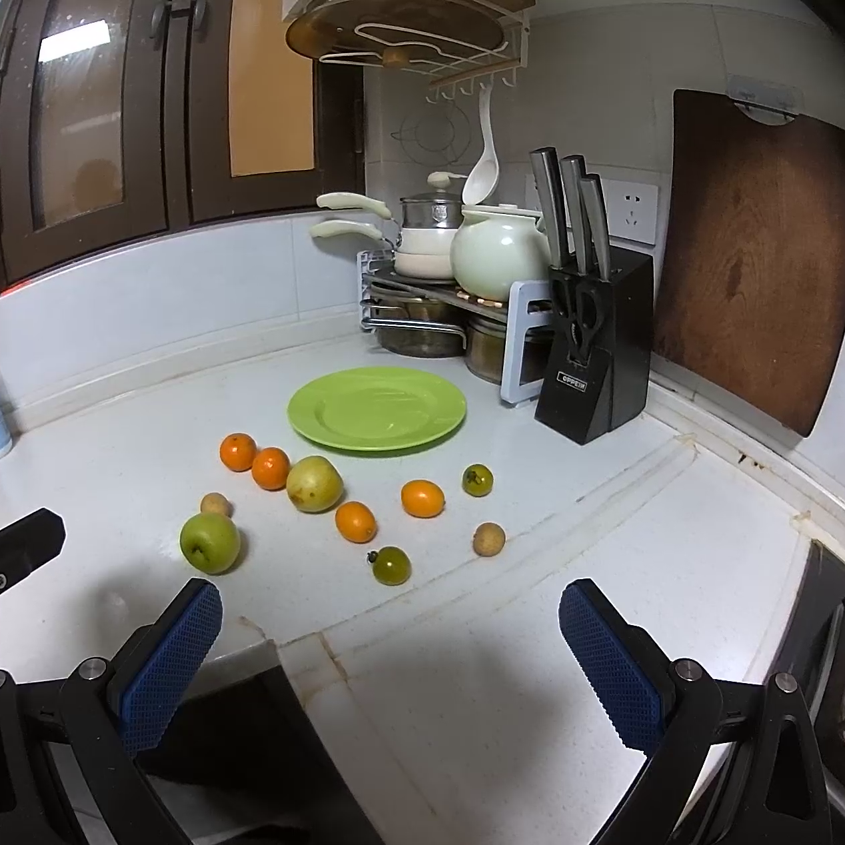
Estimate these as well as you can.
From this photo, how wide is the yellow pear?

48 mm

ok so the green apple and the empty green plate, which one is further away from the camera in this shot

The empty green plate

Looking at this photo, what's the depth of the knife block?

413 mm

